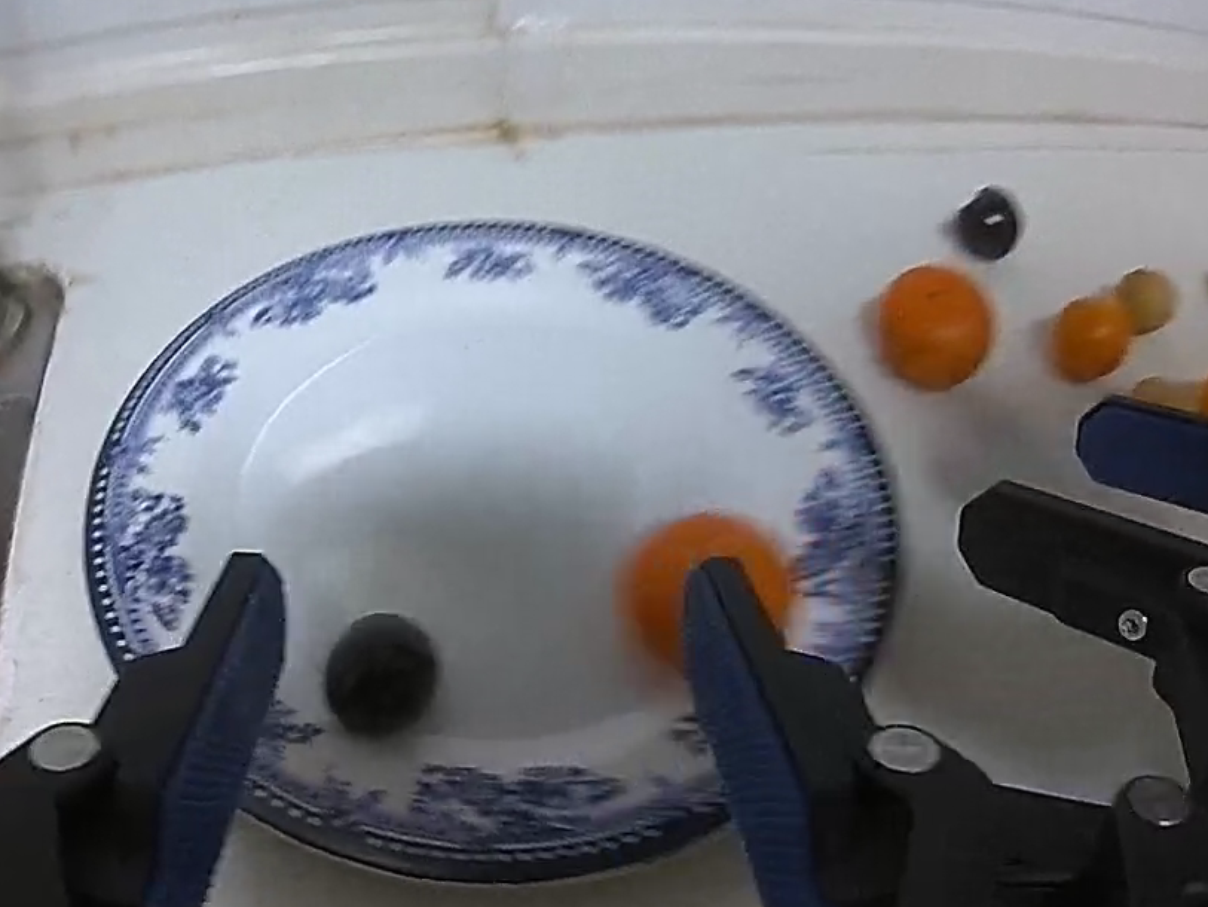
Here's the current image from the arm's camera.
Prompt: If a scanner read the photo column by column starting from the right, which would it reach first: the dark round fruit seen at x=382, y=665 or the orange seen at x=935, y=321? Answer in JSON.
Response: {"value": "the orange"}

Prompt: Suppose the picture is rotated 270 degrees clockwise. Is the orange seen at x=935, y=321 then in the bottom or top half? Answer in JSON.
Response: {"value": "top"}

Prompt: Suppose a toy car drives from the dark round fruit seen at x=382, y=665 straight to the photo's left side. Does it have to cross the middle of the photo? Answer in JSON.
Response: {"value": "no"}

